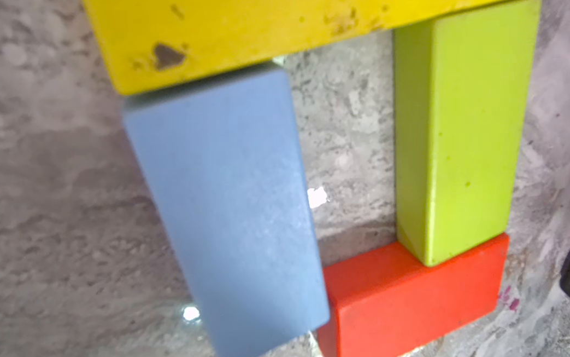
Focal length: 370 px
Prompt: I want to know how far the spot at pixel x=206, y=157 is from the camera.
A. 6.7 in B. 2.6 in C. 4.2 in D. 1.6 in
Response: B

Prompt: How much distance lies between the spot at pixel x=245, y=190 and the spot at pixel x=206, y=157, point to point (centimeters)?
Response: 1.0 cm

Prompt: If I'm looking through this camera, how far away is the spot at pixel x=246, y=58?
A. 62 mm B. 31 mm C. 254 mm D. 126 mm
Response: A

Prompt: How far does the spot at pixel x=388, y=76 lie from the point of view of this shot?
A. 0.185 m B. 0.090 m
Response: B

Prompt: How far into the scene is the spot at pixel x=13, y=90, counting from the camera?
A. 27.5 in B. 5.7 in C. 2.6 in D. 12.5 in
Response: C

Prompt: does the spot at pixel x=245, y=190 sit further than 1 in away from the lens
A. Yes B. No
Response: A

